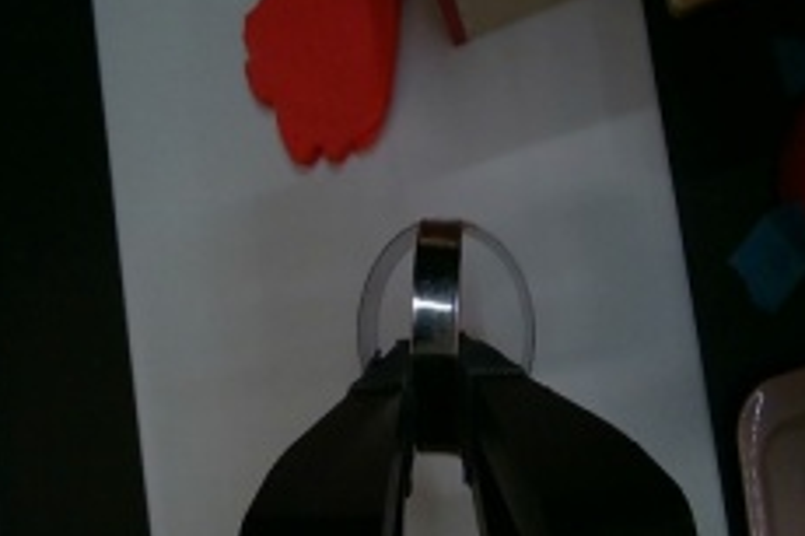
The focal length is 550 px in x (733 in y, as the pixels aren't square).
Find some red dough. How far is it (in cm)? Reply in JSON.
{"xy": [323, 43], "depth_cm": 23.6}
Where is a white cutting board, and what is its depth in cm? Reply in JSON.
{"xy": [166, 376], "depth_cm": 25.2}
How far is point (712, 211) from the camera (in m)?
0.206
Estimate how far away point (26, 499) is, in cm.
27.0
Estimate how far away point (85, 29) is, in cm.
27.4
